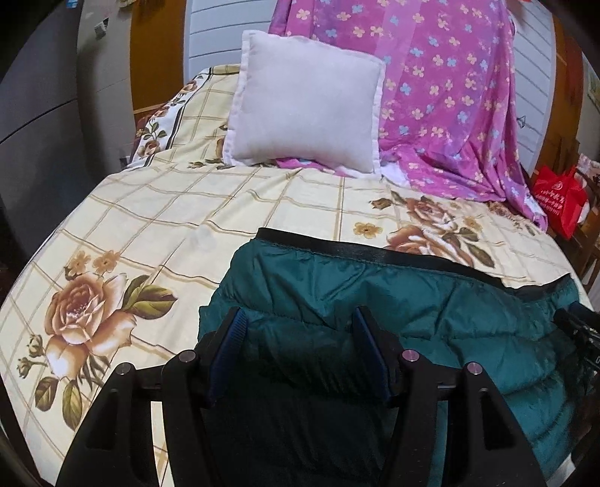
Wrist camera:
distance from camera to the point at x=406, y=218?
The point at x=406, y=218 sits about 38.3 centimetres away.
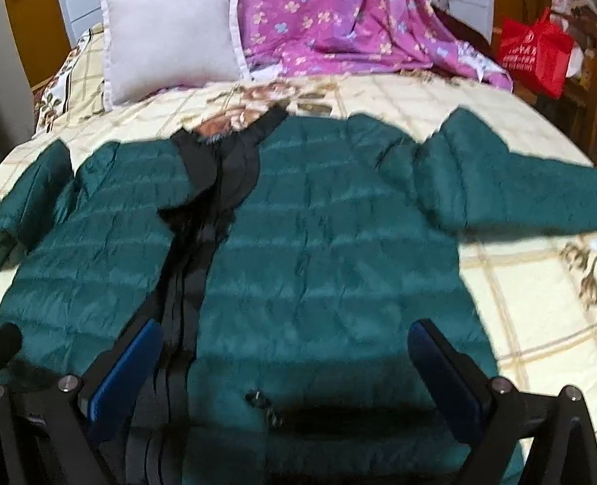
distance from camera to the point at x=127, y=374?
The point at x=127, y=374 sits about 7.6 centimetres away.
